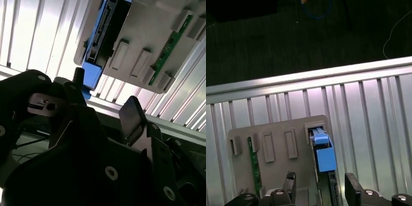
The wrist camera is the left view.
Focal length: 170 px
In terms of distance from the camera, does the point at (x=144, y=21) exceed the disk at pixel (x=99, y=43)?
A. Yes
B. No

A

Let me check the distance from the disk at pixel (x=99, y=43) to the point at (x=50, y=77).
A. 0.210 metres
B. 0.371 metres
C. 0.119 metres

A

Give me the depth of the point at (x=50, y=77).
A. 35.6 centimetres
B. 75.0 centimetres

A

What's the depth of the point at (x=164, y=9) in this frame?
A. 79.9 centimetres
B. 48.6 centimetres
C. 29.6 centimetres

C

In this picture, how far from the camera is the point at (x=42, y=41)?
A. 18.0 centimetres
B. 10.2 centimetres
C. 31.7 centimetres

C

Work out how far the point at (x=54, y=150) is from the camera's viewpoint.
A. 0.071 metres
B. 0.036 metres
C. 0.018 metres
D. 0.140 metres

A

